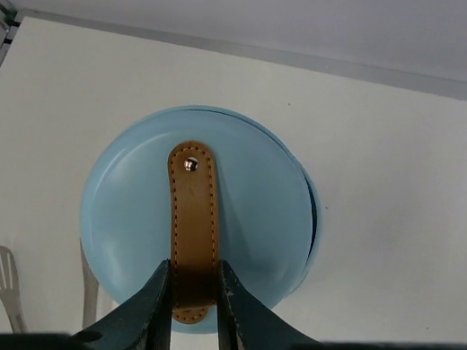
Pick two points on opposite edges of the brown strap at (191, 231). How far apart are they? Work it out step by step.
Actual size ≈ 1.8 cm
Edges: (172, 232), (217, 231)
Size in pixels = √((217 - 172)² + (232 - 231)²) = 45 px
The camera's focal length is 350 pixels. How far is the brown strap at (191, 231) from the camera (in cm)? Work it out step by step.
Distance from the camera = focal length × actual size / size in pixels = 350 × 1.8 / 45 = 14.0 cm
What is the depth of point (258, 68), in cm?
39.5
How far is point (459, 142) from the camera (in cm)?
32.7
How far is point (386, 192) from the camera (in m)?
0.34
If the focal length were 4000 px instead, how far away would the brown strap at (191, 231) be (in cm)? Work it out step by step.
Distance from the camera = focal length × actual size / size in pixels = 4000 × 1.8 / 45 = 160.0 cm
